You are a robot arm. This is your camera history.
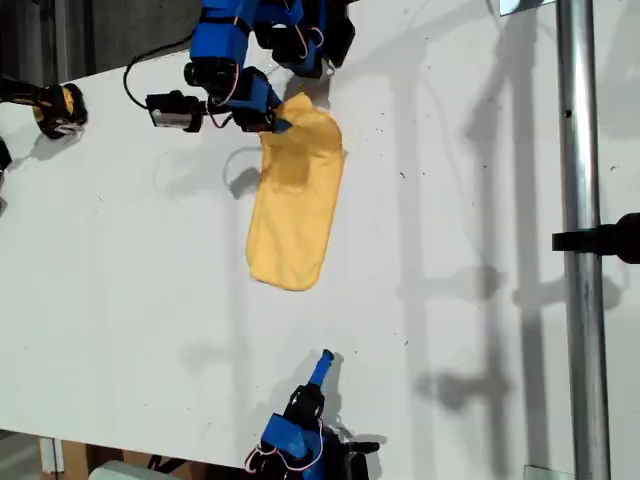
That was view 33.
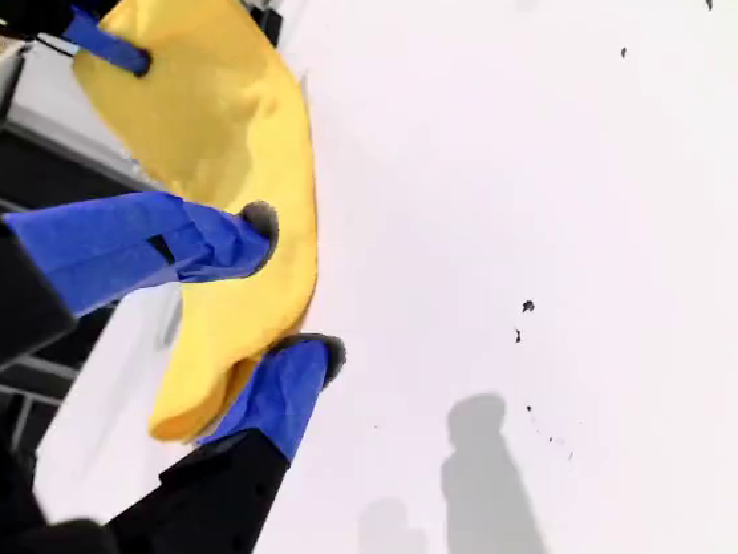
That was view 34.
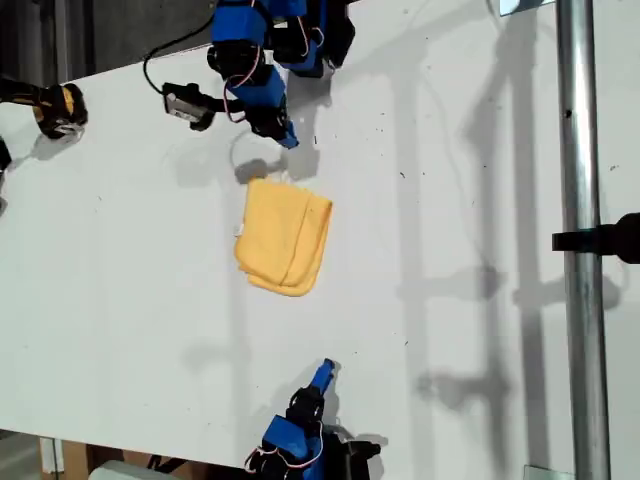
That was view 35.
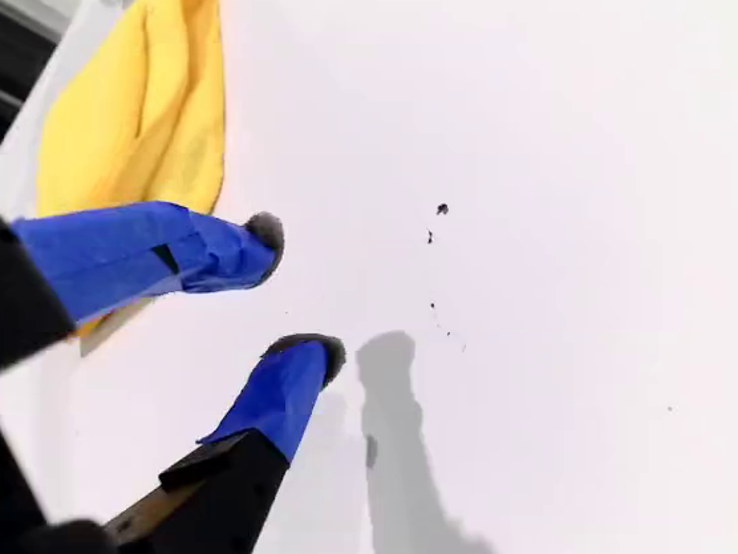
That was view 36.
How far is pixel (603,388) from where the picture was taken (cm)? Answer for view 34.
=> 13.6 cm.
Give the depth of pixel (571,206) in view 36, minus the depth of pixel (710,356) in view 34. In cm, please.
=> 2.1 cm.
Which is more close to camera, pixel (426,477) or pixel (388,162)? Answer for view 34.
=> Pixel (426,477).
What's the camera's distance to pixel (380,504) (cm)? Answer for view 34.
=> 18.2 cm.
